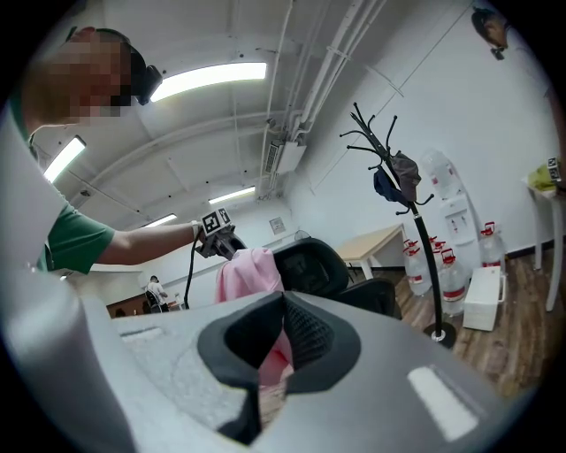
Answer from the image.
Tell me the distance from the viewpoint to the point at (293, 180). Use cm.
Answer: I'd say 413.0 cm.
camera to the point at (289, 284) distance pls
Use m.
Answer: 0.285 m or so.
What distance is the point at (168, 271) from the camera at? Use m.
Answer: Around 3.555 m.
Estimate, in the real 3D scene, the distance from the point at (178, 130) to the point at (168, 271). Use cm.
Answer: 430.0 cm
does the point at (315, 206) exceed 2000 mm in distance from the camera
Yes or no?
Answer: yes
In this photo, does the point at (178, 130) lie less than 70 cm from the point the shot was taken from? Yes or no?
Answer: no
